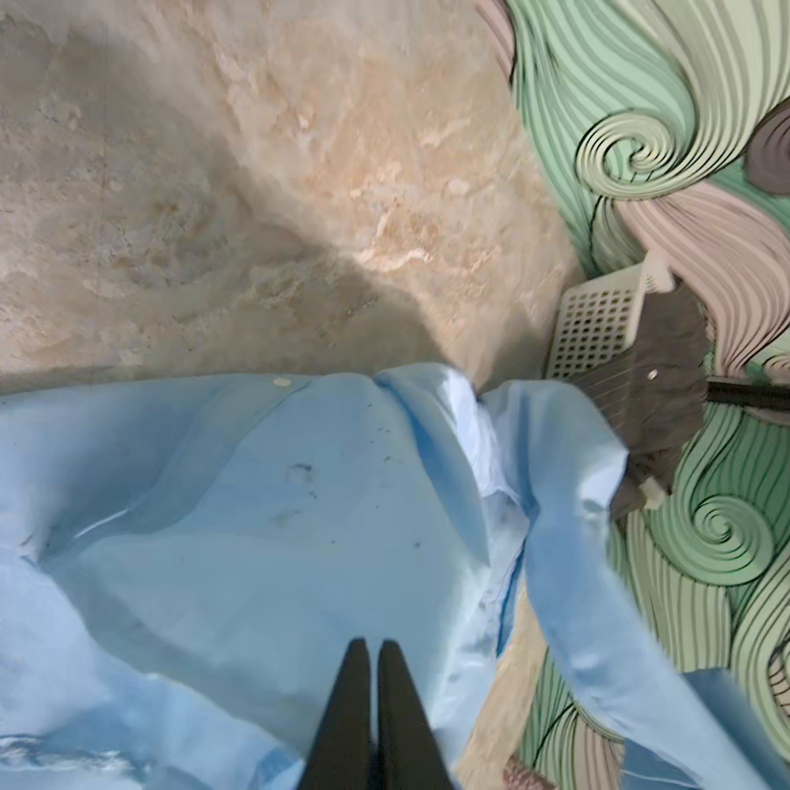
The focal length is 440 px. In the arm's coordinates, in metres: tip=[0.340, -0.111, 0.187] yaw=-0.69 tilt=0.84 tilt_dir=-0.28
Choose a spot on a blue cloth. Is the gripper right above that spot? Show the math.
Blue cloth: at (68, 588)
Where the gripper would land: (113, 478)
Gap right in the picture ≈ -0.023 m
Gap up in the picture ≈ -0.040 m
Picture right, in the arm's axes = (cos(yaw), sin(yaw)) = (cos(-0.69), sin(-0.69)) = (0.771, -0.637)
Picture up, in the arm's axes = (-sin(yaw), cos(yaw)) = (0.637, 0.771)
Move = gap right × picture right + gap up × picture up = -0.023 × (0.771, -0.637) + (-0.040) × (0.637, 0.771) = (-0.043, -0.016) m
New position = tip + move = (0.340, -0.111) + (-0.043, -0.016) = (0.297, -0.127) m
Distance to move = √((-0.043)² + (-0.016)²) = 0.046 m
Lined up (within 0.02 m)? 0.046 ≥ 0.02, so no
